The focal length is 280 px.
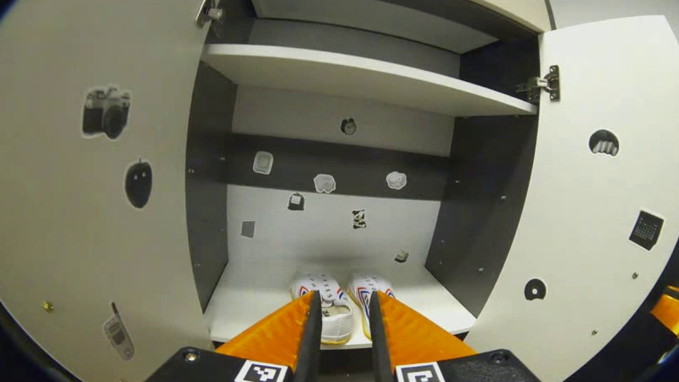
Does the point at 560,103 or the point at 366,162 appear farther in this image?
the point at 366,162

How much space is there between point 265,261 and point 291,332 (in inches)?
21.11

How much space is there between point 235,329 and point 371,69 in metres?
0.457

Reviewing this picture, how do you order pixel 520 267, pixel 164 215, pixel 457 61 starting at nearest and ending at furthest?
pixel 164 215 → pixel 520 267 → pixel 457 61

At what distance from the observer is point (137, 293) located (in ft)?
0.478

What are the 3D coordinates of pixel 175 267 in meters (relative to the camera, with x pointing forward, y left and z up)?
(0.225, 0.165, -0.090)

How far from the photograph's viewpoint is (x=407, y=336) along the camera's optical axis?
0.098 meters

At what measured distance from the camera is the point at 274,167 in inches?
21.73

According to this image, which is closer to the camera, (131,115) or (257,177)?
(131,115)

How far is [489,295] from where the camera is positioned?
394mm

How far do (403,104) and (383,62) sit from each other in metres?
0.253

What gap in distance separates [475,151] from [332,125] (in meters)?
0.301

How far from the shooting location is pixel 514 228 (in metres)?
0.363

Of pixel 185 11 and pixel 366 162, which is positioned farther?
pixel 366 162

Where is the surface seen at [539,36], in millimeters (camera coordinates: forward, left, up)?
(268, -316, 272)

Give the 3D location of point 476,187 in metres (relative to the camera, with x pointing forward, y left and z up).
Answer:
(0.479, -0.268, 0.004)

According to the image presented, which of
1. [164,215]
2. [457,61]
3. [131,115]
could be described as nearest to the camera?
[131,115]

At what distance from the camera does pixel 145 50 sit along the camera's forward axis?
123 millimetres

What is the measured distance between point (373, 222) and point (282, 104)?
357 mm

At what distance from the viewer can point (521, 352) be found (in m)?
0.263

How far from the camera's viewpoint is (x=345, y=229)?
615mm

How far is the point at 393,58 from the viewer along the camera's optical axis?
51.5 centimetres

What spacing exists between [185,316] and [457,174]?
1.878ft
